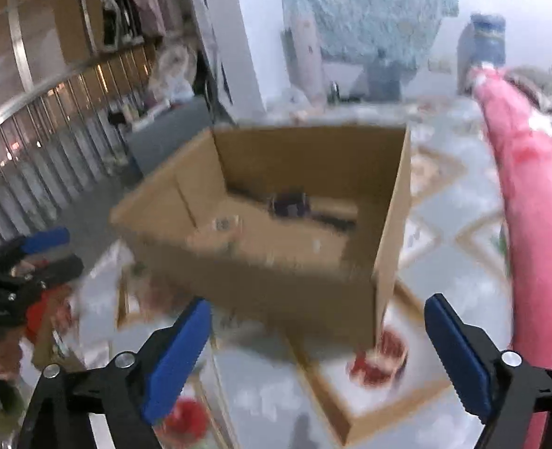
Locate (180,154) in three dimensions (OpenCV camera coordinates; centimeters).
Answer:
(-13.8, -9.8, 38.7)

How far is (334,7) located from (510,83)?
5.726 ft

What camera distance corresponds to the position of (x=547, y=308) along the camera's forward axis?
0.16 metres

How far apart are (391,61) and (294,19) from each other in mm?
810

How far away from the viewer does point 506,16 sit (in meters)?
1.06

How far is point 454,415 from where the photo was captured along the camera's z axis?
0.483 feet

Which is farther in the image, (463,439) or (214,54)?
(214,54)

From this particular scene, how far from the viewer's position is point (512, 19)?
104.6cm

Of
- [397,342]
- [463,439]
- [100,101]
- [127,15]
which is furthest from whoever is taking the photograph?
[100,101]

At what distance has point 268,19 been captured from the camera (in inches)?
70.24

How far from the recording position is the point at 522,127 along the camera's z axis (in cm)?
35.8

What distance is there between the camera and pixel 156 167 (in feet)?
5.51

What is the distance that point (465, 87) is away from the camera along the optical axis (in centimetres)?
71.9

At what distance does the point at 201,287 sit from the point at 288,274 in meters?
0.13

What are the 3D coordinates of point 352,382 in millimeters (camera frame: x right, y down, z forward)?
(59, 130, 205)

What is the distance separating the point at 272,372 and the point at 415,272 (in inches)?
6.72

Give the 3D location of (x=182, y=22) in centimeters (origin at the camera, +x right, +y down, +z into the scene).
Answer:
(-94.0, -181.4, 206.7)

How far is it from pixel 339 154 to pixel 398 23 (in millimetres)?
2012

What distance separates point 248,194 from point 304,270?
30.9cm

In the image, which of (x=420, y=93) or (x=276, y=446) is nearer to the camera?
(x=276, y=446)

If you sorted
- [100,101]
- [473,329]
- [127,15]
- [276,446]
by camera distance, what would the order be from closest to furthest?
[473,329] < [276,446] < [127,15] < [100,101]

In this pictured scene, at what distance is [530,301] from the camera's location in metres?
0.19

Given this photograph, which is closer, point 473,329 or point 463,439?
point 473,329
